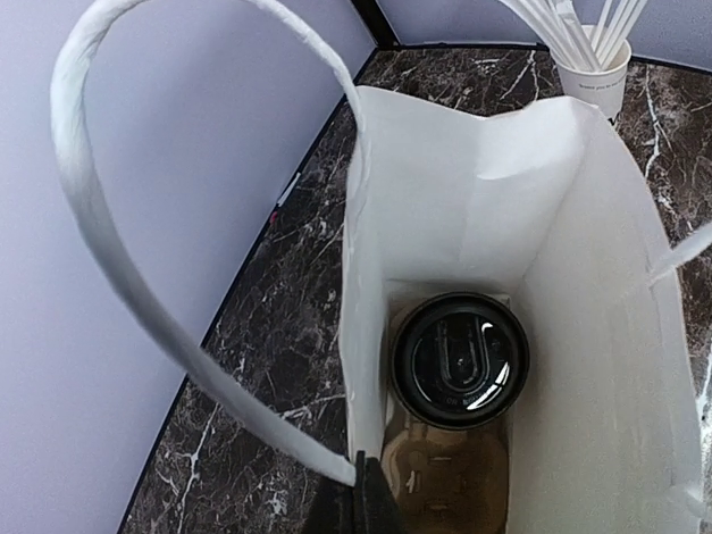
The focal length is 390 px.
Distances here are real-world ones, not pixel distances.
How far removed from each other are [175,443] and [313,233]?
0.380 m

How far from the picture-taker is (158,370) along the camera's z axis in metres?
0.530

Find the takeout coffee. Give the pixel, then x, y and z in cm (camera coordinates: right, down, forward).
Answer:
(458, 359), at (6.1, 5.5, 22.4)

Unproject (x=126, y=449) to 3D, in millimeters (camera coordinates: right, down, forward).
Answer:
(-369, 296, 507)

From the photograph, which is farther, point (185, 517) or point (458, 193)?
point (185, 517)

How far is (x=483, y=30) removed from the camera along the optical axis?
1.900ft

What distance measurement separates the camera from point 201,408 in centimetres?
50.5

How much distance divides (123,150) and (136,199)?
0.067 meters

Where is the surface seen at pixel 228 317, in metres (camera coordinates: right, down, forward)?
(-0.187, 0.075, 0.551)

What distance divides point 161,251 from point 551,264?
476 millimetres

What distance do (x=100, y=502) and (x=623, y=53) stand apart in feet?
3.127

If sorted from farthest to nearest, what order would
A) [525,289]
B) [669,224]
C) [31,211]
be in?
1. [31,211]
2. [669,224]
3. [525,289]

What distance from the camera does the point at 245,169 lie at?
1.846 ft

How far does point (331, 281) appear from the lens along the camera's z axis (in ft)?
1.602

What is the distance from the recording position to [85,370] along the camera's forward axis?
0.436 metres

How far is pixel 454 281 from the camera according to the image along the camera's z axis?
255 millimetres

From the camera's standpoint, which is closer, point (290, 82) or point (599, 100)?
point (599, 100)

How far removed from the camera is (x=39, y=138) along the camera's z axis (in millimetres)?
325
